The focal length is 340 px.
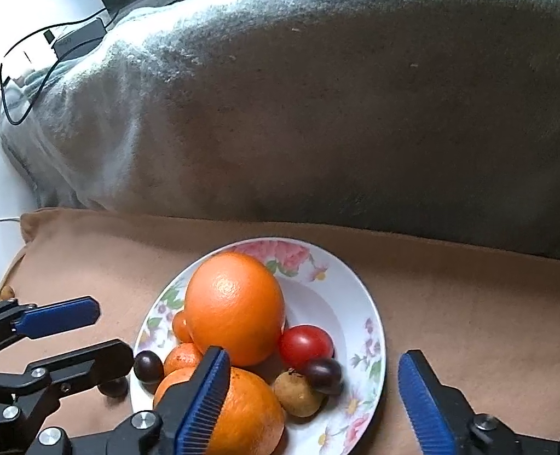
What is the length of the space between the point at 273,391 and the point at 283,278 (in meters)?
0.086

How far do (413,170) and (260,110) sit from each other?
0.303 ft

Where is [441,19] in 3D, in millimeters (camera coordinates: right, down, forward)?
(63, -89, 108)

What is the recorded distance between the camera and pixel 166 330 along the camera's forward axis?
0.238 m

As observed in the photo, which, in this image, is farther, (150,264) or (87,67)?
(150,264)

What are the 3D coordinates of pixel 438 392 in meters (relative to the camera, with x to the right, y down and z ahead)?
(0.044, 0.045, 0.078)

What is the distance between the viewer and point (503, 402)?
5.66 inches

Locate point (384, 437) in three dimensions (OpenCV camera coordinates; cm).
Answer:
(5.8, 12.0, 16.0)

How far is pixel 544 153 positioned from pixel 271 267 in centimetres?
19.1

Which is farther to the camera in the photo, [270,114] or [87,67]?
[87,67]

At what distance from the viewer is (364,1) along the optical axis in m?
0.118

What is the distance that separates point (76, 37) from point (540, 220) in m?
0.478

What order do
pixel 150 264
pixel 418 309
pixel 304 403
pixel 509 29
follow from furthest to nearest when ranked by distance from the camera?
1. pixel 150 264
2. pixel 418 309
3. pixel 304 403
4. pixel 509 29

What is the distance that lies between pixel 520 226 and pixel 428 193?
6.5cm

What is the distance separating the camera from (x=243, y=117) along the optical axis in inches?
7.55

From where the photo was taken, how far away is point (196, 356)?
201 millimetres

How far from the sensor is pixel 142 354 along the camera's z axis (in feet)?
0.680

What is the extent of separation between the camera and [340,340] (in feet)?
0.642

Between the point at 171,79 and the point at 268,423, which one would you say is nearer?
the point at 268,423

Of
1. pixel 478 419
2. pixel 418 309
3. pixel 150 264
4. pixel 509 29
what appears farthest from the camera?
pixel 150 264

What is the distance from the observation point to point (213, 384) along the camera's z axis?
9.3cm

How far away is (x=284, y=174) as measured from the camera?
221mm

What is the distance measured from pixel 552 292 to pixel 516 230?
0.051m
